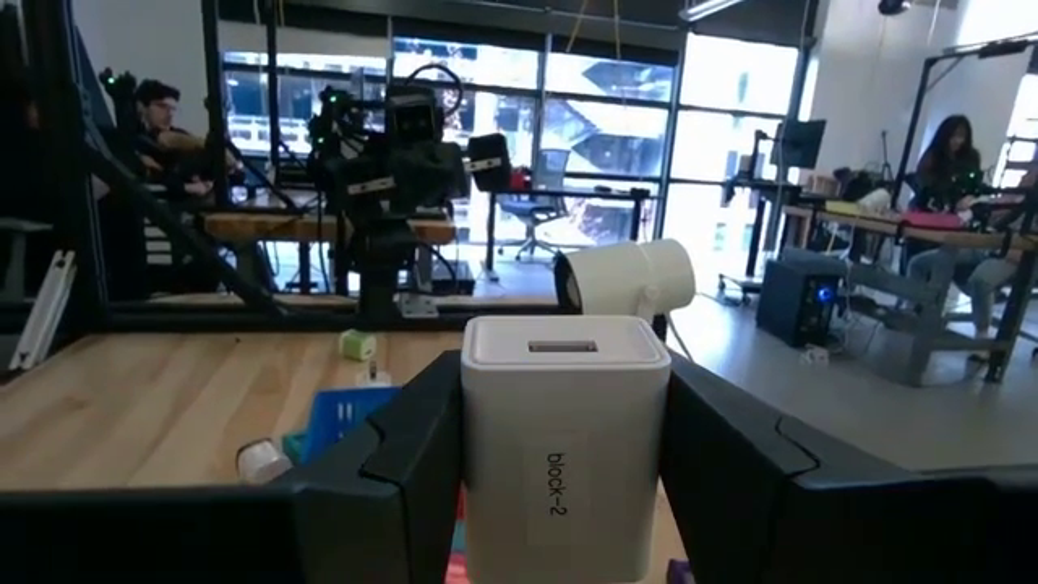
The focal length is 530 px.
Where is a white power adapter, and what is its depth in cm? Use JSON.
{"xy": [563, 373], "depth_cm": 8.8}
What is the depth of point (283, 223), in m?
1.62
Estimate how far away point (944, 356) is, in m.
3.03
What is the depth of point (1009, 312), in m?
2.80
